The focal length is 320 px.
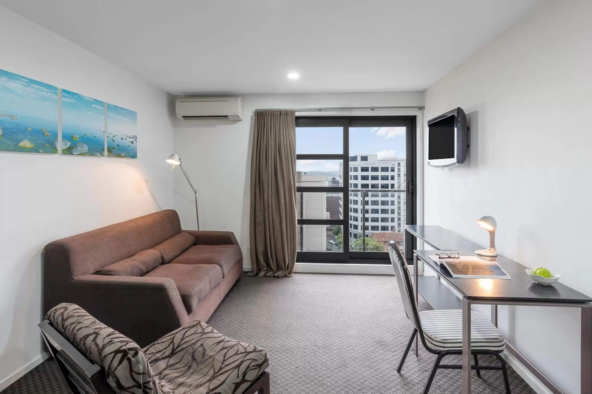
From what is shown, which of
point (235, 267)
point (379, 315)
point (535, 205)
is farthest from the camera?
point (235, 267)

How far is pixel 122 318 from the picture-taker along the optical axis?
224 centimetres

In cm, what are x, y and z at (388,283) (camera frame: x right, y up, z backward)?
(113, -106, -393)

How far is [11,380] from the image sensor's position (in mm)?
2035

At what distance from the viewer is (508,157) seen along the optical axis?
2314 millimetres

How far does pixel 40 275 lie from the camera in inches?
89.0

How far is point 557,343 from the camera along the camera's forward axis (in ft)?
6.14

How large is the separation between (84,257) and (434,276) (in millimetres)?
3026

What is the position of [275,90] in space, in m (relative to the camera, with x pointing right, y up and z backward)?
(-0.26, 1.34, -4.01)

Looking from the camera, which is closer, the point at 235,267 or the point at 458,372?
the point at 458,372

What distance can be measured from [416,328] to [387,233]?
276 centimetres

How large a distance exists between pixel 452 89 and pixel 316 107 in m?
1.63

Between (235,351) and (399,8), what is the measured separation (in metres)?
2.23

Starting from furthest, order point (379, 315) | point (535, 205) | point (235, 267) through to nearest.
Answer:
1. point (235, 267)
2. point (379, 315)
3. point (535, 205)

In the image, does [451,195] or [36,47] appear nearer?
[36,47]

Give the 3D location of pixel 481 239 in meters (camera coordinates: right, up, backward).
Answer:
(1.53, -0.35, -2.65)

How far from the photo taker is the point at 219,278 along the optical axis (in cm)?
304

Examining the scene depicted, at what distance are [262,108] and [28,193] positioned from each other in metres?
2.73

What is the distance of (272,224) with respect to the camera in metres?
4.17

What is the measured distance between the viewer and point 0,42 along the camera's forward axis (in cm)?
199

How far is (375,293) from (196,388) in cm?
258

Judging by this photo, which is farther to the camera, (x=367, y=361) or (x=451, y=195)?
(x=451, y=195)

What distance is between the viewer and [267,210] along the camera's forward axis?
164 inches
